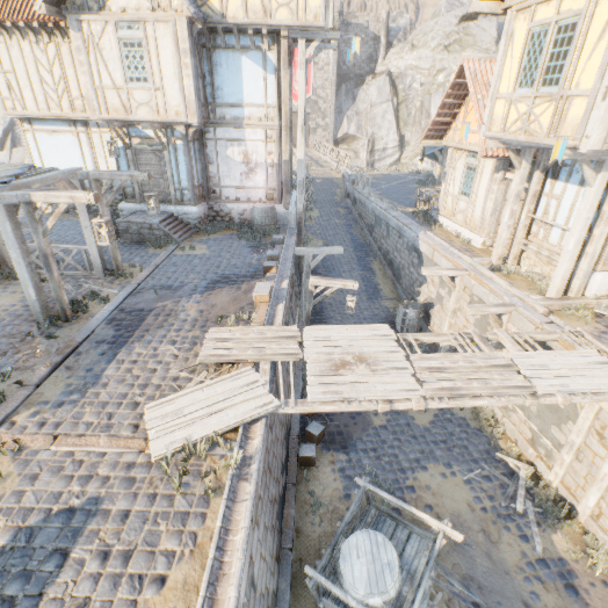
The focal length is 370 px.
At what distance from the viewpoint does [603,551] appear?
23.8 ft

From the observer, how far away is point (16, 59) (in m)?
14.7

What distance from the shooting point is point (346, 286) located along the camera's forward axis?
11.4m

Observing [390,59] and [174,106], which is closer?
[174,106]

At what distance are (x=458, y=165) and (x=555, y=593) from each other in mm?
14721

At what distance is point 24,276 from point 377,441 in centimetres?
941

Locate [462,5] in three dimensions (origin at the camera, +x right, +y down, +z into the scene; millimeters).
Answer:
(21318, -39958, 50965)

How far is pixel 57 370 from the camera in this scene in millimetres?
7334

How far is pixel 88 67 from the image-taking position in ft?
44.0

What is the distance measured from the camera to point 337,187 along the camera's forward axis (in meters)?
28.7

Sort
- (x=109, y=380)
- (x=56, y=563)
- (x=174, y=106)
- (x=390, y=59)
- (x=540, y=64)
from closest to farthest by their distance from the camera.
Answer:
(x=56, y=563)
(x=109, y=380)
(x=540, y=64)
(x=174, y=106)
(x=390, y=59)

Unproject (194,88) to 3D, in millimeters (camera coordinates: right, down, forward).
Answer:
(-3793, -7462, 13353)

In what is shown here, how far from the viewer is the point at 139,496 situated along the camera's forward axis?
195 inches

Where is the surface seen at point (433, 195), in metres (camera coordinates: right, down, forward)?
(6.38, -5.30, 18.31)

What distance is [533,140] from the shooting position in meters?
9.09

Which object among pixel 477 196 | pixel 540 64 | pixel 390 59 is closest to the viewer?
pixel 540 64

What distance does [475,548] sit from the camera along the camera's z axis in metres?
7.44

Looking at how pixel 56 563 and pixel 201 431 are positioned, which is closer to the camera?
pixel 56 563

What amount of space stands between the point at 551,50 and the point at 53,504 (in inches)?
503

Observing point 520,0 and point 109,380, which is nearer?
point 109,380

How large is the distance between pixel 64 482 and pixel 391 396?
5.09 metres

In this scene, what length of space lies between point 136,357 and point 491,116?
37.1 feet

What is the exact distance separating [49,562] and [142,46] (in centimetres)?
1468
